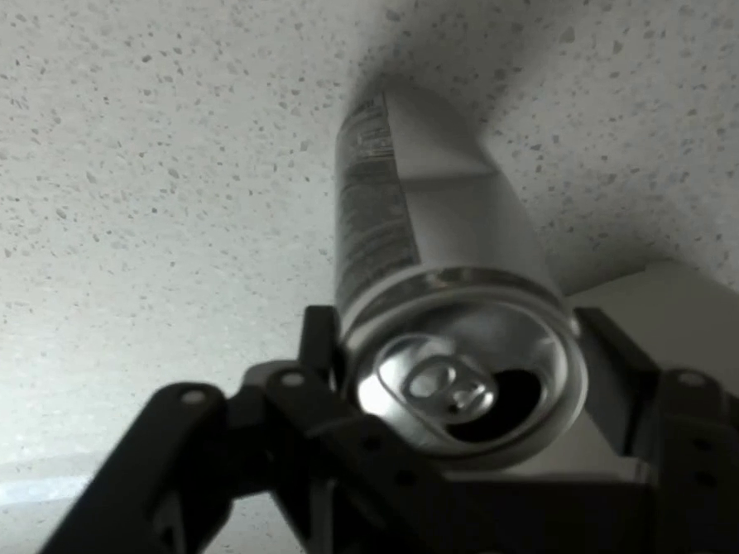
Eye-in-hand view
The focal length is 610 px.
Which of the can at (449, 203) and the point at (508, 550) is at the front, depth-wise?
The point at (508, 550)
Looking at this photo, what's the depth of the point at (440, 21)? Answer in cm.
24.0cm
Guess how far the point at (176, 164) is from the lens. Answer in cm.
26.6cm
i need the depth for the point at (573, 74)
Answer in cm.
25.1cm
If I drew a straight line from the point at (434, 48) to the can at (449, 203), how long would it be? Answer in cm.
10.6cm
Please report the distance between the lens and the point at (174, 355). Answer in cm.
31.8cm
